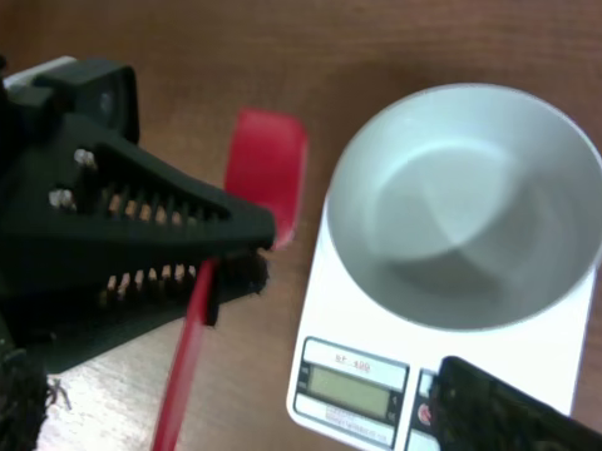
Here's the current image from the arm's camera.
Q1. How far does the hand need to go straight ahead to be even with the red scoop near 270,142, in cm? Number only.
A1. 7.1

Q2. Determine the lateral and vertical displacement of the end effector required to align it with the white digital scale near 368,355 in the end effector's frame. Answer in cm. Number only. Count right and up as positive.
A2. (7.9, -11.3)

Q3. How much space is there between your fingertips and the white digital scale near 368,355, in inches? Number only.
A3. 7.5

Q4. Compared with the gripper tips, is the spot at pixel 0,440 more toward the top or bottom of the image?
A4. bottom

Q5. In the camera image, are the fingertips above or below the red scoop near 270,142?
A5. below

